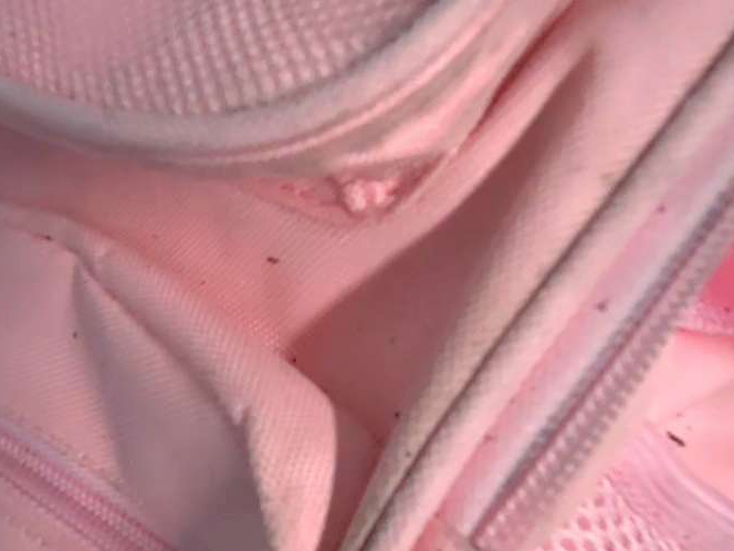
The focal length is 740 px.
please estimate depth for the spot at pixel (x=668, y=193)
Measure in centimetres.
The depth is 9 centimetres.
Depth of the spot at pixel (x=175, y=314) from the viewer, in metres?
The spot at pixel (x=175, y=314) sits about 0.10 metres away.
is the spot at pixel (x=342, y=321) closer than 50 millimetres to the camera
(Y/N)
N
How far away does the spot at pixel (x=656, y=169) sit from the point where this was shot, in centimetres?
The spot at pixel (x=656, y=169) sits about 9 centimetres away.
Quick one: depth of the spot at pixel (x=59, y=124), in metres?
It's about 0.11 metres away.
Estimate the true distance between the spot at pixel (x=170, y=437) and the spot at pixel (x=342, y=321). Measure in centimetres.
approx 3 centimetres
